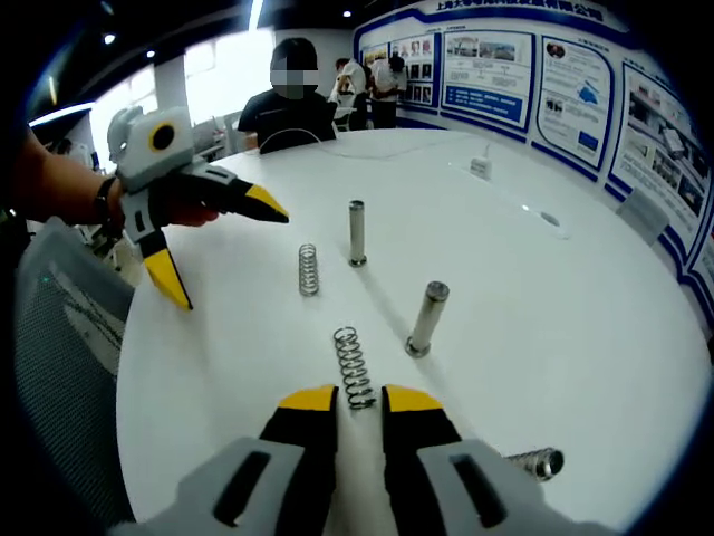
1. From where this photo was taken, how far away is point [312, 235]?
9.6 in
2. Tell me the distance from the camera to point [426, 203].
11.7 in
3. Range to point [368, 187]?
13.2 in
